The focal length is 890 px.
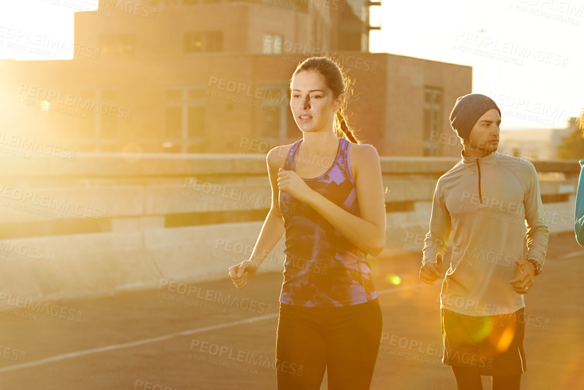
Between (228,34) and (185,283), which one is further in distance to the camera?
(228,34)

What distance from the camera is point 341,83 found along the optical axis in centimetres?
414

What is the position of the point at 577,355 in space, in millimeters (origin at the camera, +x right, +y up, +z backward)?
(2831, -1596, -9005)

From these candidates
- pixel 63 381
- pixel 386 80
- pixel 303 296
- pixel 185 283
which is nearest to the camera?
pixel 303 296

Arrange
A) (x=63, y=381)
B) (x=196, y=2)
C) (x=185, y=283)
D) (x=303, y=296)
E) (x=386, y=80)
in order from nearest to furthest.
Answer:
1. (x=303, y=296)
2. (x=63, y=381)
3. (x=185, y=283)
4. (x=386, y=80)
5. (x=196, y=2)

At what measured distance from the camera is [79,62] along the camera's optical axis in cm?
5062

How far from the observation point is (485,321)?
4664 millimetres

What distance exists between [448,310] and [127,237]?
28.8 ft

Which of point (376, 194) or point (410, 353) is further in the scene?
point (410, 353)

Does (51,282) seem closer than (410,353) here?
No

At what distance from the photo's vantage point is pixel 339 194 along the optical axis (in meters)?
4.02

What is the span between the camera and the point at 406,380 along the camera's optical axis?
25.5ft

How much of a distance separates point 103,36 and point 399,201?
39899 millimetres

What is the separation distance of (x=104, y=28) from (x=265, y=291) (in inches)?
1907

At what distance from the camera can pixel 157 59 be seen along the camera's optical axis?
49701 mm

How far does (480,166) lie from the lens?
4.81 metres

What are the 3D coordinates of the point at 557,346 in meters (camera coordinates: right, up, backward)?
(2.79, -1.59, -9.51)

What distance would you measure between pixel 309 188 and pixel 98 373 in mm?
4459

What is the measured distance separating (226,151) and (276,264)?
104 feet

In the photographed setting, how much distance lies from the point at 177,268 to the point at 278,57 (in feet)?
114

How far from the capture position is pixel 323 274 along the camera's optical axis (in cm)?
399

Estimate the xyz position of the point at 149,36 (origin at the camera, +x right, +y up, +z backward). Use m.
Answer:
(-9.06, 10.04, -56.21)

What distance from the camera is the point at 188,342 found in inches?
362
